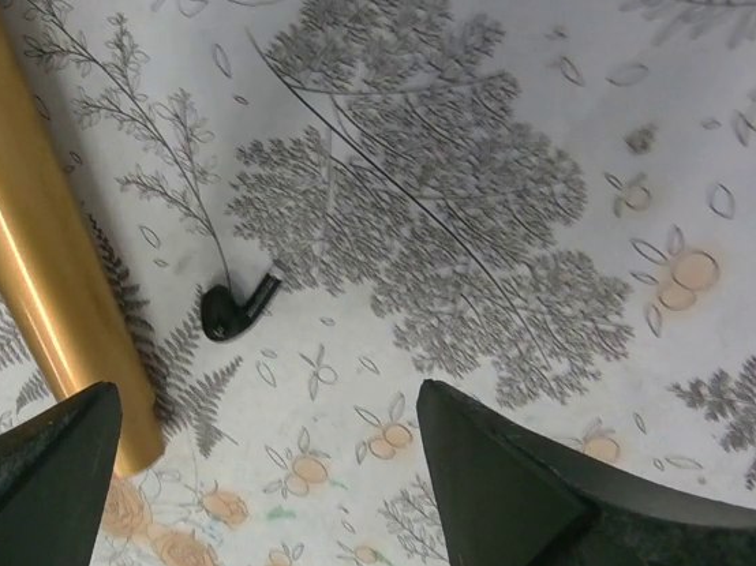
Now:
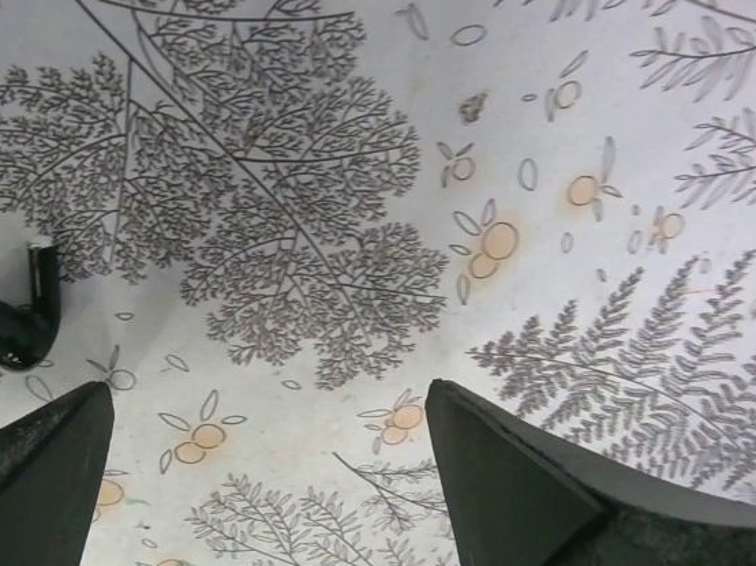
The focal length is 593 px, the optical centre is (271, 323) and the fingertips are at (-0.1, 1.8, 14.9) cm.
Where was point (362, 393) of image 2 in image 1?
[546, 417]
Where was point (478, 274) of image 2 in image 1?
[671, 305]
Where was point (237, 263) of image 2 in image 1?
[418, 283]
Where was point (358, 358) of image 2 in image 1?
[538, 380]
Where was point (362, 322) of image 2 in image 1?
[540, 345]
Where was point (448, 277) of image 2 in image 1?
[634, 306]
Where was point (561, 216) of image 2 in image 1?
out of view
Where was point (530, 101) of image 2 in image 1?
[713, 128]
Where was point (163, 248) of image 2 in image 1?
[356, 269]
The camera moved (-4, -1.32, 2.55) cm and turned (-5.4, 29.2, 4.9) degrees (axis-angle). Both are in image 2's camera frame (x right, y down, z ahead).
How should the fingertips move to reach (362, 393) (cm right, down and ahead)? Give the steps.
Match in image 1: (546, 417)
Lens distortion: small
Corrected for the turn = (546, 417) rotated by (5.4, -29.2, -4.9) degrees = (229, 344)
Shift in x = 229 − 362 = -133 px
Pixels from centre = 229 − 271 = -42 px
Depth = (focal length × move right − pixels from centre × move ahead) ÷ shift = (593 × (-4) − (-42) × 2.55) ÷ (-133) = (-2372 − (-107.1)) ÷ (-133) = -2264.9 ÷ (-133) = 17.0 cm
Right of the camera = (x − centre x) × depth ÷ focal length = (362 − 271) × 17.0 ÷ 593 = 2.6 cm
Down from the camera = (y − centre y) × depth ÷ focal length = (393 − 323) × 17.0 ÷ 593 = 2.0 cm
From the fingertips = (right, down, depth) − fingertips = (2.6, 2.0, 17.0) − (-0.1, 1.8, 14.9) = (2.7, 0.2, 2.1) cm
Would the fingertips close on that exact spot? maybe
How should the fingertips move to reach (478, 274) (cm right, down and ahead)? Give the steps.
Match in image 1: (671, 305)
Lens distortion: small
Corrected for the turn = (671, 305) rotated by (5.4, -29.2, -4.9) degrees = (318, 239)
Shift in x = 318 − 478 = -160 px
Pixels from centre = 318 − 271 = 47 px
Depth = (focal length × move right − pixels from centre × move ahead) ÷ shift = (593 × (-4) − 47 × 2.55) ÷ (-160) = (-2372 − 119.85) ÷ (-160) = -2491.85 ÷ (-160) = 15.6 cm
Right of the camera = (x − centre x) × depth ÷ focal length = (478 − 271) × 15.6 ÷ 593 = 5.4 cm
Down from the camera = (y − centre y) × depth ÷ focal length = (274 − 323) × 15.6 ÷ 593 = -1.3 cm
From the fingertips = (right, down, depth) − fingertips = (5.4, -1.3, 15.6) − (-0.1, 1.8, 14.9) = (5.5, -3.1, 0.7) cm
Would the fingertips close on that exact spot? no
